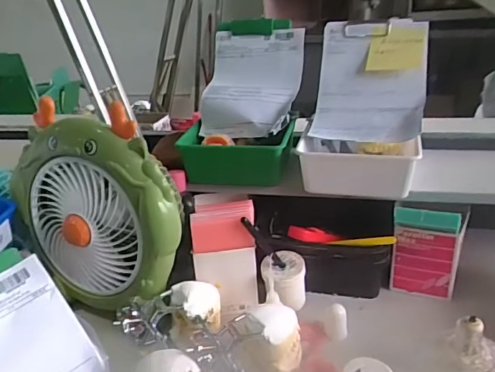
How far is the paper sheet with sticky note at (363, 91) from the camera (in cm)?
61.9
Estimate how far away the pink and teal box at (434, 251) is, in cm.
60.9
